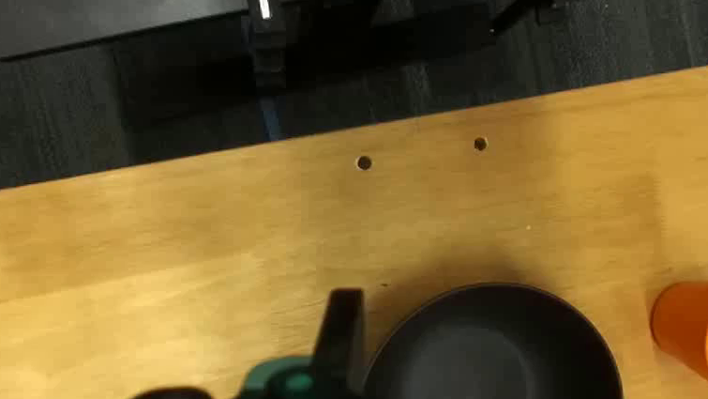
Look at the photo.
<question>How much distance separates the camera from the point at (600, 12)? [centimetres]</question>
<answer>130.9 centimetres</answer>
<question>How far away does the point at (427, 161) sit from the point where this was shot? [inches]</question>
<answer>18.5 inches</answer>
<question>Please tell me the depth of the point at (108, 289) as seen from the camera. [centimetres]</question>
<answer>45.2 centimetres</answer>
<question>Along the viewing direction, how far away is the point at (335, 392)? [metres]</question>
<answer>0.111 metres</answer>
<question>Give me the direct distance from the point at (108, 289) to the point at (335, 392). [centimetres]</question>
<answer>37.3 centimetres</answer>
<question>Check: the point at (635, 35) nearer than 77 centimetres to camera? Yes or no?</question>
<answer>no</answer>
